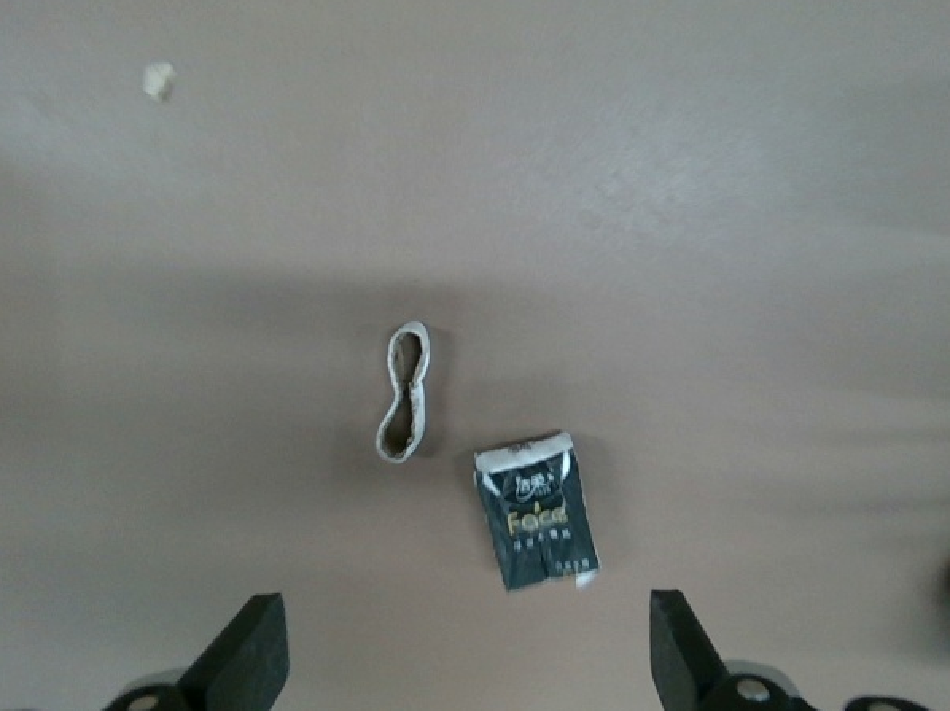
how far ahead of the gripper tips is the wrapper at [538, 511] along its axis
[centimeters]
Something like 13.9 centimeters.
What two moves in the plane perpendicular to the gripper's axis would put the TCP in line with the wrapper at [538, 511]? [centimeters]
Go 2.6 centimeters to the right and 2.2 centimeters down.
